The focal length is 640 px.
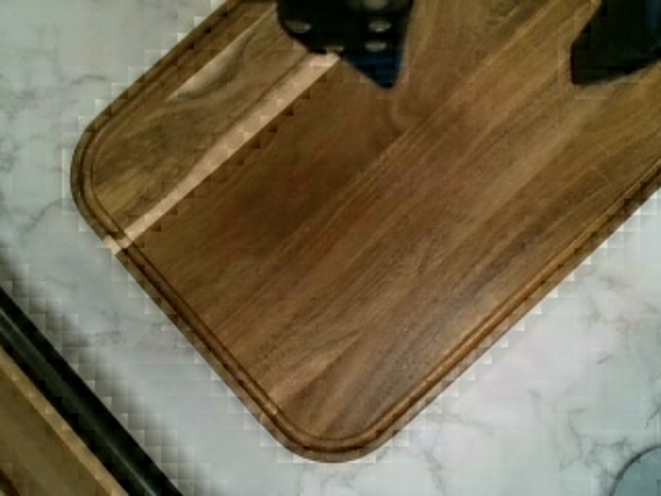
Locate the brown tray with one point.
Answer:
(379, 238)

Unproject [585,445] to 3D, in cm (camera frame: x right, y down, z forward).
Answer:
(17.5, 13.6, 43.3)

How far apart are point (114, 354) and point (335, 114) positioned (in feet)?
0.767

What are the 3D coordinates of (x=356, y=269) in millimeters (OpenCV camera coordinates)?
(18, 15, 445)

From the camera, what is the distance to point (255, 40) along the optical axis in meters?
0.474

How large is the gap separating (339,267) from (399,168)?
83mm

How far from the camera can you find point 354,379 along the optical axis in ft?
1.430

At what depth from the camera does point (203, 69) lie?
1.560 ft

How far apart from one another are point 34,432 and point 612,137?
1.395ft

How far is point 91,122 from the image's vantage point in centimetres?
48.2

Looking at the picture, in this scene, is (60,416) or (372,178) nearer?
(60,416)

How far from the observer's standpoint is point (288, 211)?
455 mm

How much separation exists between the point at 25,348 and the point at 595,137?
1.296 feet

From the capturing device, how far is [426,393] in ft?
1.417

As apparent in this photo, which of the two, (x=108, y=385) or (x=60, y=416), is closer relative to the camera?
(x=60, y=416)

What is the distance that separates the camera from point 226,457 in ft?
1.477

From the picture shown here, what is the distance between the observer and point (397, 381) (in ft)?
1.421
